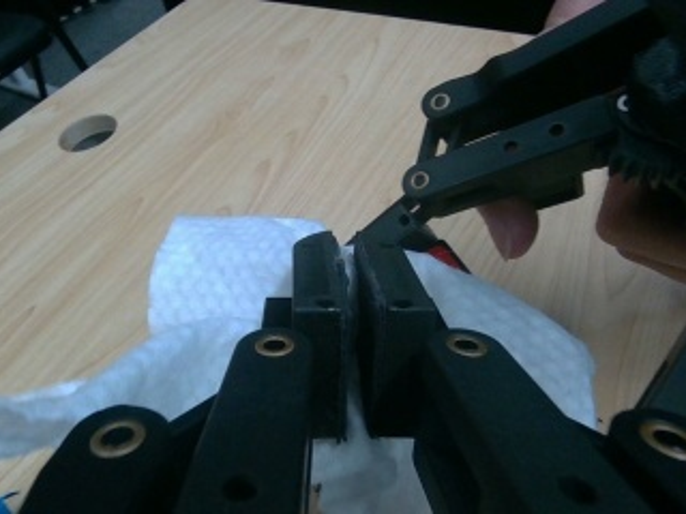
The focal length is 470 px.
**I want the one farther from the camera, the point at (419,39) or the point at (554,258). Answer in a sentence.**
The point at (419,39) is deeper.

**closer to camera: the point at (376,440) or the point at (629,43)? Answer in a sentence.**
Pretty sure it's the point at (376,440).

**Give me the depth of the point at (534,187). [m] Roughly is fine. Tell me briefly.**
Estimated at 0.13 meters.

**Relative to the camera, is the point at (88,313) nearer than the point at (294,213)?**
Yes.

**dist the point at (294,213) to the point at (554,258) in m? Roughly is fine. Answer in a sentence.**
That's roughly 0.15 meters.

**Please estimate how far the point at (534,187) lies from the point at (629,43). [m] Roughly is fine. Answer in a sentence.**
It comes to 0.04 meters.

